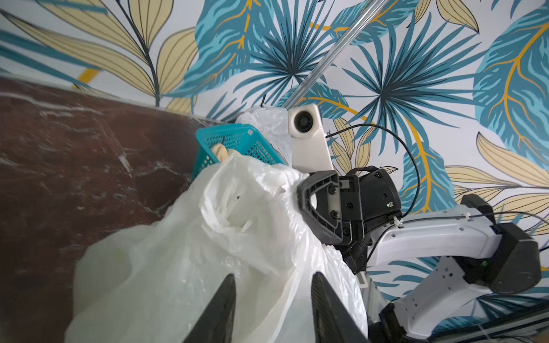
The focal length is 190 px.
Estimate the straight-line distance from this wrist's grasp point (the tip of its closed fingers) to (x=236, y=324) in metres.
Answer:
0.048

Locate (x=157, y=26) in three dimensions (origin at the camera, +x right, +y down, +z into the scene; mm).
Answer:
(-240, -278, 396)

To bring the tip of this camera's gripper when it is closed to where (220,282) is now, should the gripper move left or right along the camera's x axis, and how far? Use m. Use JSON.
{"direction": "left", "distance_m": 0.036}

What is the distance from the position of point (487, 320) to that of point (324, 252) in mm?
879

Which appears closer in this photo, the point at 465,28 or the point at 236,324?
the point at 236,324

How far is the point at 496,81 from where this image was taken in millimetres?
578

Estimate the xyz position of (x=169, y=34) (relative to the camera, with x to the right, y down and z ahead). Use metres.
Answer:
(-0.228, -0.279, 0.419)

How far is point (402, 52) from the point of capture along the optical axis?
69.7 centimetres

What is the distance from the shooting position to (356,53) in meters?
0.777

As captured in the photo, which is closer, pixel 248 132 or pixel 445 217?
pixel 445 217

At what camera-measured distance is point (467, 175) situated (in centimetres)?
62.2

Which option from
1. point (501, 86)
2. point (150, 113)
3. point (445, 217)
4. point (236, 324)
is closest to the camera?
point (236, 324)

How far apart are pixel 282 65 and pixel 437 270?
0.705 meters

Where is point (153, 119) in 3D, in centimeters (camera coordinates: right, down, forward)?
(-29.1, -11.7, 46.4)

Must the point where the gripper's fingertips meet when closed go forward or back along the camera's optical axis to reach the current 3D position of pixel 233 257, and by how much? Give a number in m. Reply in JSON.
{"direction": "forward", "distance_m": 0.036}

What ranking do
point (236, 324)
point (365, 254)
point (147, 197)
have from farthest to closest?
1. point (147, 197)
2. point (365, 254)
3. point (236, 324)

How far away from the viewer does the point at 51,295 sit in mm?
204

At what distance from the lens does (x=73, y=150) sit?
0.986 ft

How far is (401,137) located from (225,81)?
650mm

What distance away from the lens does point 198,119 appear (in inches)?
23.49

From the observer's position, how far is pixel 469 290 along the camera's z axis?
32.0 centimetres

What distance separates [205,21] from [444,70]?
75.1 centimetres

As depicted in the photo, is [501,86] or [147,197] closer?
[147,197]

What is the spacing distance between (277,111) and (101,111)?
0.543 metres

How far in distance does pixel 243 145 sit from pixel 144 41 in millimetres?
316

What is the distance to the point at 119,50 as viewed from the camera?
0.387 metres

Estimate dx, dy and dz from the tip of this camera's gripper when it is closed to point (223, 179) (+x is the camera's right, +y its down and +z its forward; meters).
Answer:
(-0.037, -0.044, 0.045)
